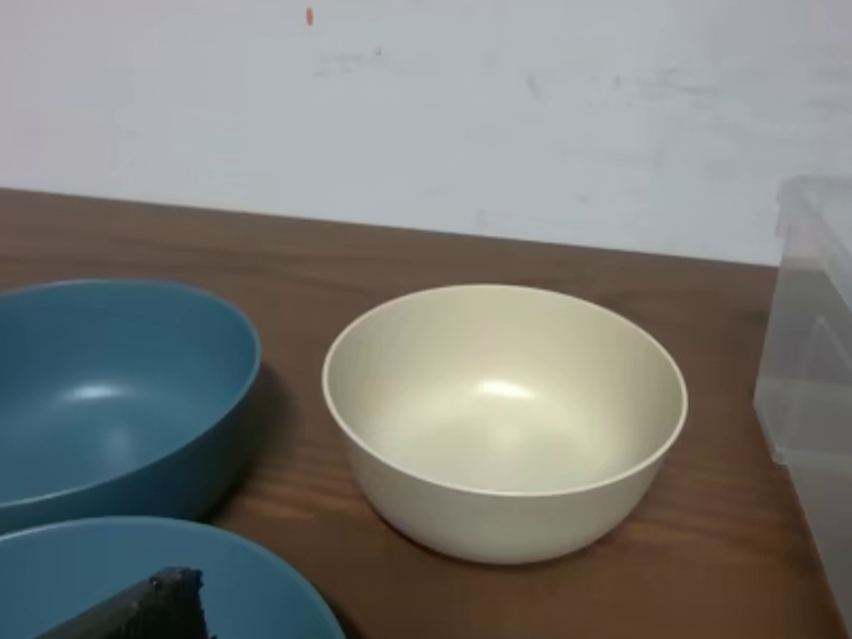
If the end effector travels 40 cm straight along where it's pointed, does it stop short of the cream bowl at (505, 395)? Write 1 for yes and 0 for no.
0
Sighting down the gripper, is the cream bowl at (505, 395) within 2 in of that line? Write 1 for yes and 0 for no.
0
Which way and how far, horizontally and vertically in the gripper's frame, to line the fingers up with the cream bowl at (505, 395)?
0.9 cm left, 12.0 cm down
